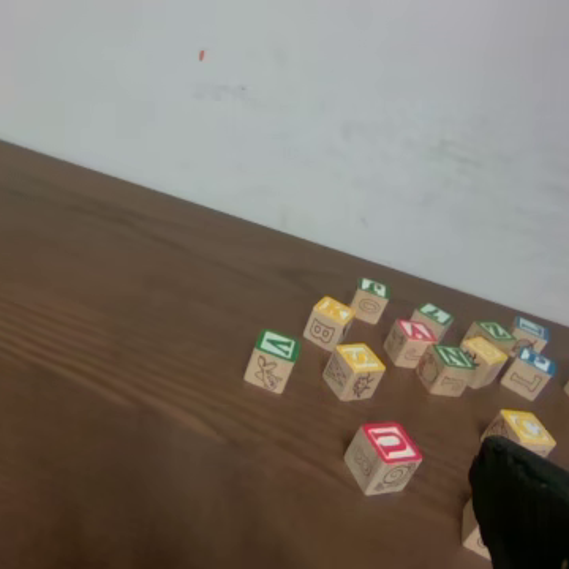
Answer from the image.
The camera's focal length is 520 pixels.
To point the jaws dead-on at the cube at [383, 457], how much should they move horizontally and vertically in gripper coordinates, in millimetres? right: 95 mm, down: 150 mm
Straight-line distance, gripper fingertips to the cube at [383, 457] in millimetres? 235 mm
